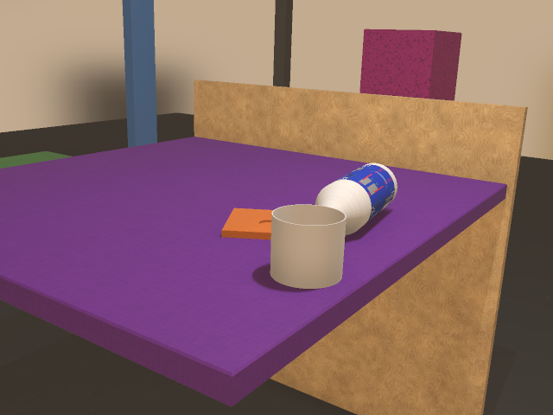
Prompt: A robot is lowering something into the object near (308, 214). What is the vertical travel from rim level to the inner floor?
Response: about 0.061 m

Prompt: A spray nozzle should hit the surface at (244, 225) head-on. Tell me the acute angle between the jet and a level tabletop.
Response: about 90°

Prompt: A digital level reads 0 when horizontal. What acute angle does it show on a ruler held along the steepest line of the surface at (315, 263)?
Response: about 90°

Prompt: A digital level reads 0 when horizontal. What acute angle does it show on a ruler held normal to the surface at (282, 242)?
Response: about 0°

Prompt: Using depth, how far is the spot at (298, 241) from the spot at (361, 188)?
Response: about 0.200 m

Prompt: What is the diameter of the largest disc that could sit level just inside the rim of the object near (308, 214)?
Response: about 0.076 m

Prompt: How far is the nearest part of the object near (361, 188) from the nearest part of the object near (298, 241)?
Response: about 0.010 m

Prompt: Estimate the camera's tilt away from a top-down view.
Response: about 74°

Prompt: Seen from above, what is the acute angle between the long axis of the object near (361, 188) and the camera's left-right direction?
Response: about 64°

